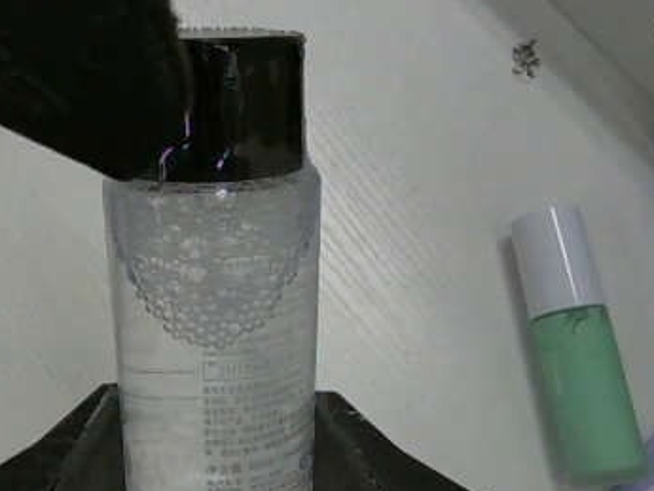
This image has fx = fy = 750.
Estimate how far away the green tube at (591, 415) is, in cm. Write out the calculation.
Actual size ~ 6.9 cm
Endpoints: (574, 310), (603, 483)
Size in pixels = sqrt((603 - 574)**2 + (483 - 310)**2) = 175 px
Depth = focal length * actual size / size in pixels = 750 * 6.9 / 175 = 29.6 cm
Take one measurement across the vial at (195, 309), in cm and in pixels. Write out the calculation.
Actual size ~ 3.4 cm
Endpoints: (112, 309), (315, 309)
Size in pixels = 315 - 112 = 203 px
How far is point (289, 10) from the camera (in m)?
0.376
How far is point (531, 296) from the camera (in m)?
0.316
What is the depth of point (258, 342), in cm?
11.9
